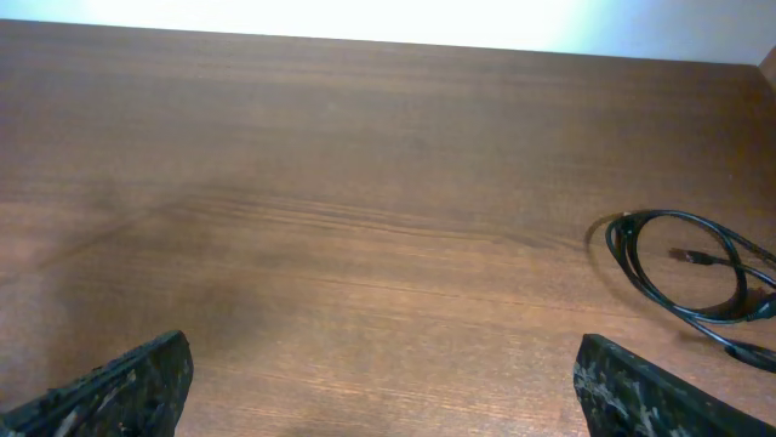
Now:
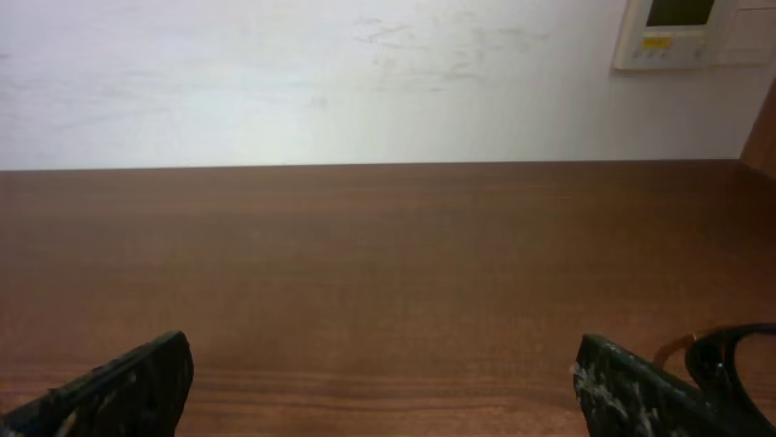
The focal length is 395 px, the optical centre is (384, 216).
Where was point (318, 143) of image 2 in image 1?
[377, 21]
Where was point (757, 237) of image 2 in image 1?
[718, 146]
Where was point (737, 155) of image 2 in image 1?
[758, 63]
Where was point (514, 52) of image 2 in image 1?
out of view
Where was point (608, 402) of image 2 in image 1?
on the gripper
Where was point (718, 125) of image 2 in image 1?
[751, 30]
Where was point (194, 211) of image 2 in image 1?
[280, 82]
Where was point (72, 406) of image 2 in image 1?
on the gripper
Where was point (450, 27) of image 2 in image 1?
out of view
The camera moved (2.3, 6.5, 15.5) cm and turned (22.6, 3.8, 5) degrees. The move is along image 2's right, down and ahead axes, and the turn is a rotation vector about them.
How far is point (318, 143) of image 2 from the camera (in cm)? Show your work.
In image 1: (377, 21)
Lens distortion: small
With the camera's turn undone = (377, 21) rotated by (-22.6, -3.8, -5) degrees = (344, 192)
Disparity in y = 192 - 143 = 49 px
Pixels from centre = 192 - 216 = -24 px
Depth = (focal length * move down - pixels from centre * move ahead) / disparity = (395 * 6.5 - (-24) * 15.5) / 49 = (2567.5 - (-372)) / 49 = 2939.5 / 49 = 60.0 cm
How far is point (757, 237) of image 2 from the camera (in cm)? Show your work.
In image 1: (718, 146)
Lens distortion: small
With the camera's turn undone = (718, 146) rotated by (-22.6, -3.8, -5) degrees = (674, 277)
Disparity in x = 674 - 757 = -83 px
Pixels from centre = 674 - 384 = 290 px
Depth = (focal length * move right - pixels from centre * move ahead) / disparity = (395 * 2.3 - 290 * 15.5) / (-83) = (908.5 - 4495) / (-83) = -3586.5 / (-83) = 43.2 cm
